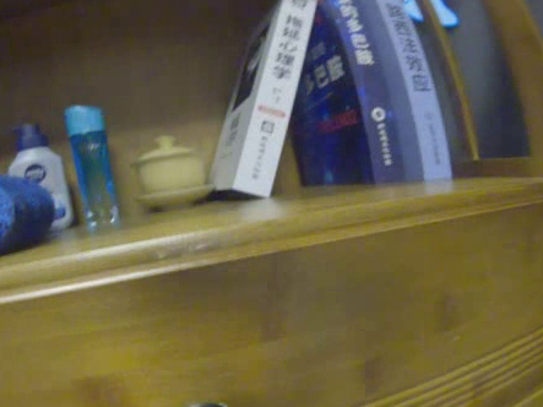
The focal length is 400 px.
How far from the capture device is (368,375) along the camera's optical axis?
5.81 inches

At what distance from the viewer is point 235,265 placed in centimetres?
13.2

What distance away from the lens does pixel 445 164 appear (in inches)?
13.12

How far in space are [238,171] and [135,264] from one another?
8.59 inches

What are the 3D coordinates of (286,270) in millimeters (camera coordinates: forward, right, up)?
(137, 5, -26)

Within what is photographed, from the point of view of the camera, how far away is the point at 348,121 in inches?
14.79

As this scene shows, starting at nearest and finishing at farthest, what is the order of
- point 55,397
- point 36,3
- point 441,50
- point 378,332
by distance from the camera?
point 55,397 → point 378,332 → point 441,50 → point 36,3

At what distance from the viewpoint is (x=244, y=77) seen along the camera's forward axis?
0.435 m

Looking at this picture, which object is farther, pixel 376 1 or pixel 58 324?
pixel 376 1

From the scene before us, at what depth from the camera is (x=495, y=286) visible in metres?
0.174

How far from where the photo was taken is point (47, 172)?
0.380m

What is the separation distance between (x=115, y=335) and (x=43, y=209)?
0.605ft

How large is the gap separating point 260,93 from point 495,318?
0.268 meters

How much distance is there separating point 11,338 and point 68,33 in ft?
1.660

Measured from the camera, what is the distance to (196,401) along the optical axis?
0.126 metres

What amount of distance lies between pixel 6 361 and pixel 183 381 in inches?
2.56

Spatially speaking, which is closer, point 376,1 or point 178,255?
point 178,255

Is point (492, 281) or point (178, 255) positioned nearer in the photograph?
point (178, 255)

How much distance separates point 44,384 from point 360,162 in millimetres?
331

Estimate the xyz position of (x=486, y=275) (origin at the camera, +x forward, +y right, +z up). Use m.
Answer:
(0.171, 0.104, -0.034)

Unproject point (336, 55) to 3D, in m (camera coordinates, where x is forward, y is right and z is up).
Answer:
(0.363, 0.066, 0.166)

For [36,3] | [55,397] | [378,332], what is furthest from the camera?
[36,3]

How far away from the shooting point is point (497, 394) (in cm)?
17.5
